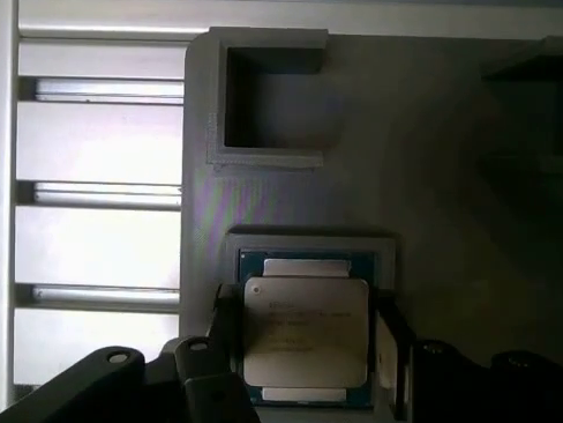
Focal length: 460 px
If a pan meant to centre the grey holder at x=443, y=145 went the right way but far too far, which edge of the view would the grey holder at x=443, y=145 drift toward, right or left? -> left
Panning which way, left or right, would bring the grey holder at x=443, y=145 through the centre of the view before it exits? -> right
